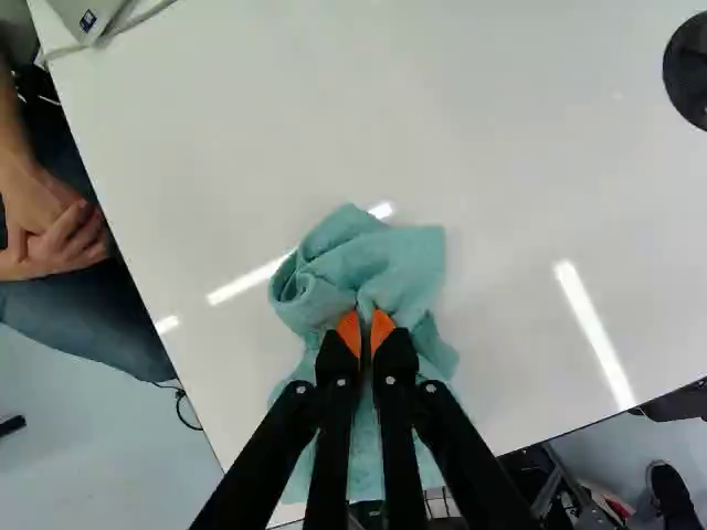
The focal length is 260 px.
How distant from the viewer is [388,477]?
89 millimetres

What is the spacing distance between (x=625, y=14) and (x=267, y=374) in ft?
1.285

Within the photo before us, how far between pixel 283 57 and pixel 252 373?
0.905 ft

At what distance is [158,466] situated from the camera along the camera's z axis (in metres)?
1.248

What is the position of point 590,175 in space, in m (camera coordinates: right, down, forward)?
(0.160, -0.071, 0.184)

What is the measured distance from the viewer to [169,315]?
25.4 centimetres

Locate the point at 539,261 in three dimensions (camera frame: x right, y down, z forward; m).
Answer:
(0.129, -0.010, 0.193)

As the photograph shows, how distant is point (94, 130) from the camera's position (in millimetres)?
259

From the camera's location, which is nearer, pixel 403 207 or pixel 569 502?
pixel 403 207

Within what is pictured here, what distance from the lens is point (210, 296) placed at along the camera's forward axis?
24.4 cm

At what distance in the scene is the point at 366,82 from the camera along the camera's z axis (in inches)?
8.25

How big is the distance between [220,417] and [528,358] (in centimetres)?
27.4

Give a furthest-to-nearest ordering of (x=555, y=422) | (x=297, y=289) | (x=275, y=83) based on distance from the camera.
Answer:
(x=275, y=83)
(x=555, y=422)
(x=297, y=289)

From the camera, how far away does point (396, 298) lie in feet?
0.575

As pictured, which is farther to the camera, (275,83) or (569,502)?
(569,502)

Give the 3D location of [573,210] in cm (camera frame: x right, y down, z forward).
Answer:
(15.0, -4.6, 18.7)

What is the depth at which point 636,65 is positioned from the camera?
0.572 feet

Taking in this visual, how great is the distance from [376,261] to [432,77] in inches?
5.92

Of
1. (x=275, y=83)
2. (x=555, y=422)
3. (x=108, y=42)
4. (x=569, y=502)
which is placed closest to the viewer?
(x=555, y=422)

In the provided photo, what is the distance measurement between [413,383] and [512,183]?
0.525ft

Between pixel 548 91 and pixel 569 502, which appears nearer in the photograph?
pixel 548 91

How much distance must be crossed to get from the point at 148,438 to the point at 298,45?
68.16 inches

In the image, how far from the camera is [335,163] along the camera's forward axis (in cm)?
21.7
